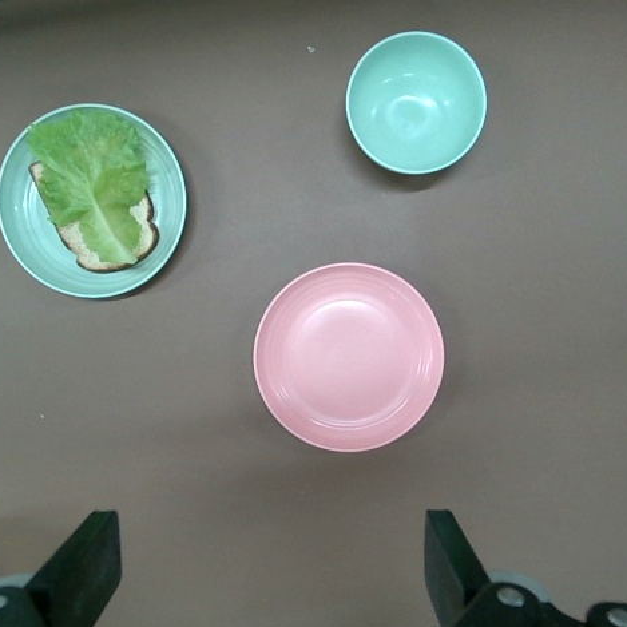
The pink plate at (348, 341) sits on which side of the fingers, left or right?
right
From the wrist camera's point of view, how high or low is the pink plate relative to the gripper's aim? (Unit: cm) Digits only. Use signs: + is down.
-1.2
In the direction the fingers point, how far is the pink plate ahead of the jaws? (Unit: cm) Digits only.
39.7
